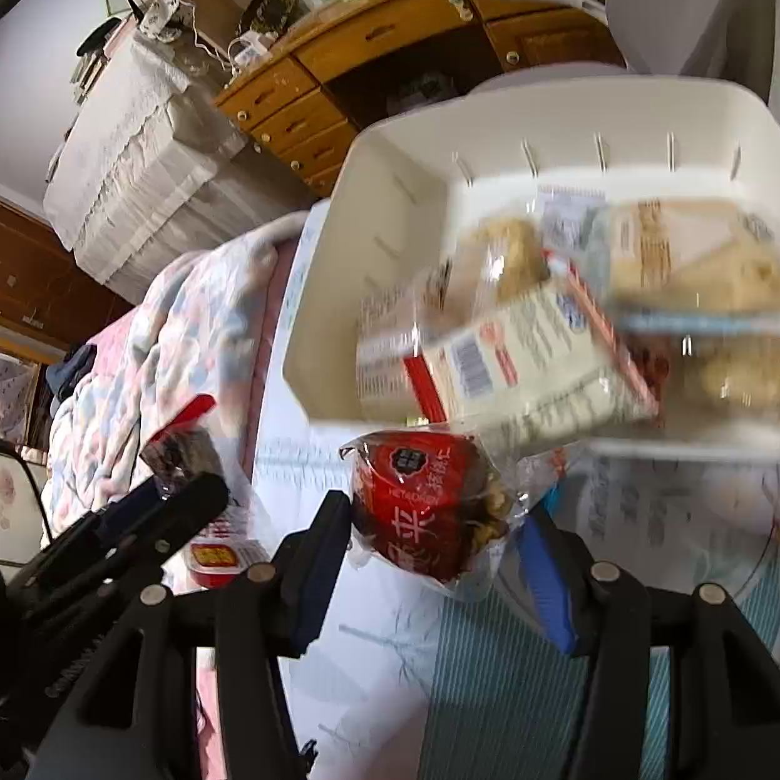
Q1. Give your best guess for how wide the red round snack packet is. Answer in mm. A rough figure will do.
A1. 44

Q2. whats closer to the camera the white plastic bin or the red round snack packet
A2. red round snack packet

